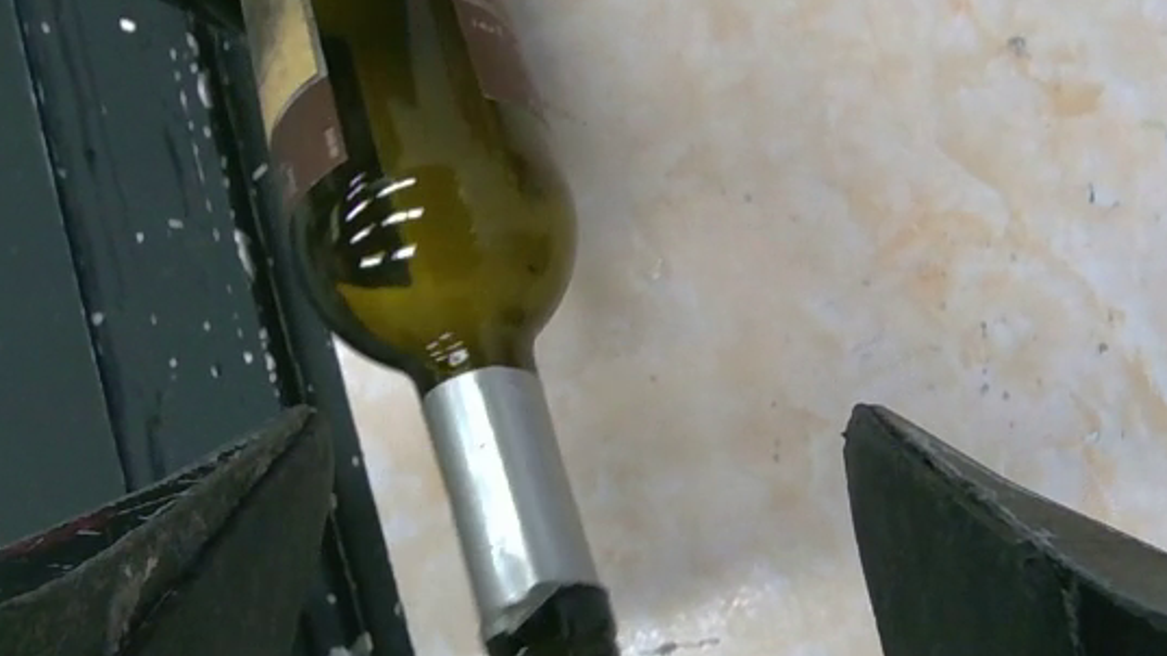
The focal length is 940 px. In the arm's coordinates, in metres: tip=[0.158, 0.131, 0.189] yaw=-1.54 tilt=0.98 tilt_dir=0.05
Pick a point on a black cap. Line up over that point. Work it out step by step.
Black cap: pixel (557, 650)
Where the gripper would land: (611, 413)
Error right in the picture ≈ -0.008 m
Error up in the picture ≈ -0.046 m
Picture right, in the arm's axes = (cos(yaw), sin(yaw)) = (cos(-1.54), sin(-1.54)) = (0.031, -1.000)
Picture up, in the arm's axes = (-sin(yaw), cos(yaw)) = (1.000, 0.031)
Move = error right × picture right + error up × picture up = -0.008 × (0.031, -1.000) + (-0.046) × (1.000, 0.031) = (-0.046, 0.007) m
New position = tip + move = (0.158, 0.131) + (-0.046, 0.007) = (0.112, 0.138) m
Distance to move = √((-0.046)² + 0.007²) = 0.047 m
Lined up already (within 0.02 m)? 0.047 ≥ 0.02, so no
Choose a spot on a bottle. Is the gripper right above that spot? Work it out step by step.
Bottle: pixel (424, 190)
Where the gripper would land: (611, 413)
Error right in the picture ≈ -0.041 m
Error up in the picture ≈ 0.052 m
Picture right, in the arm's axes = (cos(yaw), sin(yaw)) = (cos(-1.54), sin(-1.54)) = (0.031, -1.000)
Picture up, in the arm's axes = (-sin(yaw), cos(yaw)) = (1.000, 0.031)
Move = error right × picture right + error up × picture up = -0.041 × (0.031, -1.000) + 0.052 × (1.000, 0.031) = (0.051, 0.043) m
New position = tip + move = (0.158, 0.131) + (0.051, 0.043) = (0.209, 0.174) m
Distance to move = √(0.051² + 0.043²) = 0.067 m
Lined up (within 0.02 m)? 0.067 ≥ 0.02, so no
